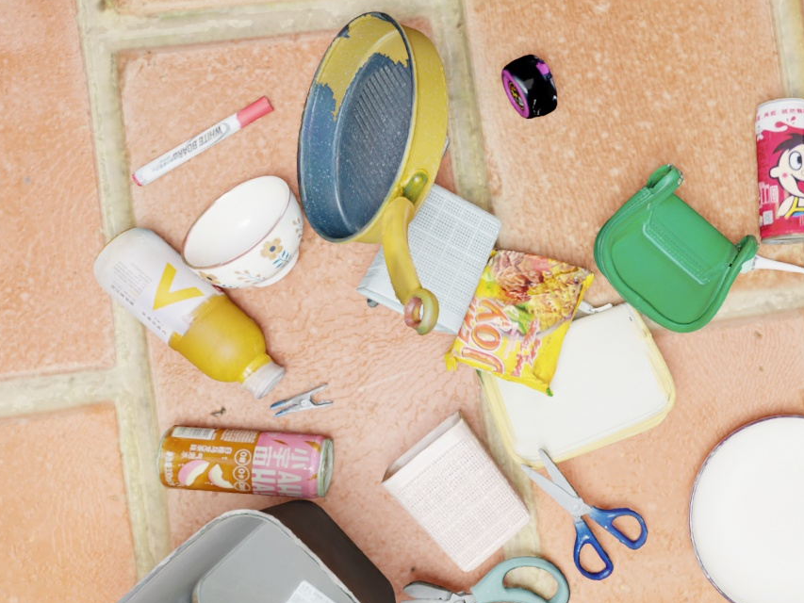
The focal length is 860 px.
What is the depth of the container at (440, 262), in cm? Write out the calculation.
Edges: (450, 192), (400, 313)
Real size across the line of sight ≈ 11.9 cm
Size in the image = sqrt((450 - 400)^2 + (313 - 192)^2) = 131 px
Distance from the camera = focal length * real size / size in the image = 860 * 11.9 / 131 = 78.1 cm
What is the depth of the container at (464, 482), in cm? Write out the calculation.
Edges: (417, 443), (502, 547)
Real size across the line of sight ≈ 12.2 cm
Size in the image = sqrt((502 - 417)^2 + (547 - 443)^2) = 134 px
Distance from the camera = focal length * real size / size in the image = 860 * 12.2 / 134 = 78.3 cm
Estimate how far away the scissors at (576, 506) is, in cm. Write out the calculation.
Edges: (540, 449), (632, 548)
Real size across the line of sight ≈ 12.3 cm
Size in the image = sqrt((632 - 540)^2 + (548 - 449)^2) = 135 px
Distance from the camera = focal length * real size / size in the image = 860 * 12.3 / 135 = 78.4 cm
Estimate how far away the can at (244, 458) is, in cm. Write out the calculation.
Edges: (158, 454), (332, 468)
Real size across the line of sight ≈ 15.8 cm
Size in the image = sqrt((332 - 158)^2 + (468 - 454)^2) = 175 px
Distance from the camera = focal length * real size / size in the image = 860 * 15.8 / 175 = 77.6 cm
